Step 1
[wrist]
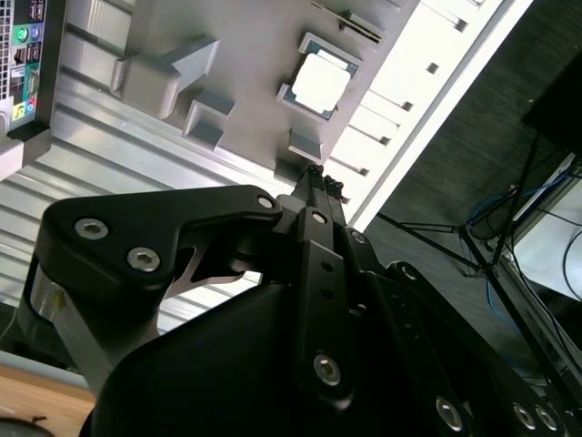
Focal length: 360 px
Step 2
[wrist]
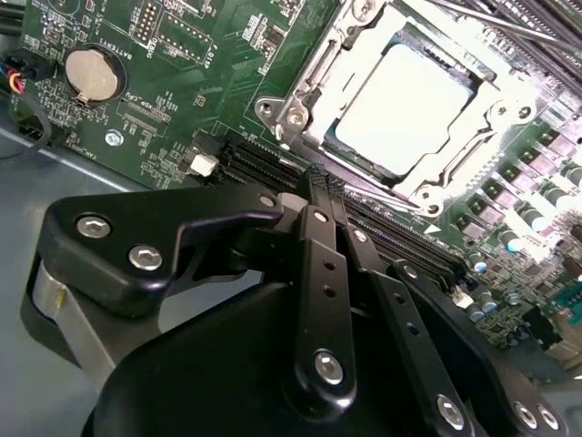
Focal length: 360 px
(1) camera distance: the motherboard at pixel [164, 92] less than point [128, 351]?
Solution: No.
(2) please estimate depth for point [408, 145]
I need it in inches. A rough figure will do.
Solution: 6 in.
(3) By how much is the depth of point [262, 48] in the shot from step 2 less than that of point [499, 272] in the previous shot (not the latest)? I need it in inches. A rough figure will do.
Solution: 36 in.
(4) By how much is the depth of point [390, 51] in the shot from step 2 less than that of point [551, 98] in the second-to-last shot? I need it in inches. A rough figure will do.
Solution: 39 in.
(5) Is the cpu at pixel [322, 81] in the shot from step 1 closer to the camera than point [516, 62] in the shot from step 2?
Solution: No.
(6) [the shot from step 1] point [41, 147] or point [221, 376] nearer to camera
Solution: Point [221, 376].
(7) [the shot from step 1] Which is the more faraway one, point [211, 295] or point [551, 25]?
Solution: Point [551, 25].
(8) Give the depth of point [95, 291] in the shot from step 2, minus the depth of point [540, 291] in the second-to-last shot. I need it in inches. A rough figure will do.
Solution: -56 in.
